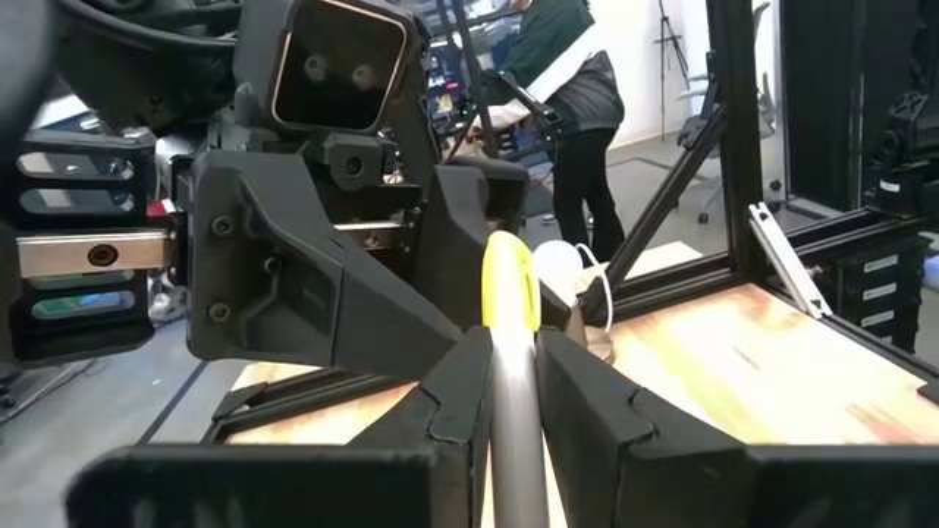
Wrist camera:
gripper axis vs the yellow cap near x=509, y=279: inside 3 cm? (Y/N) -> Y
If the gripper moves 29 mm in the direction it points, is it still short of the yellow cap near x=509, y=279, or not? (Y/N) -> N
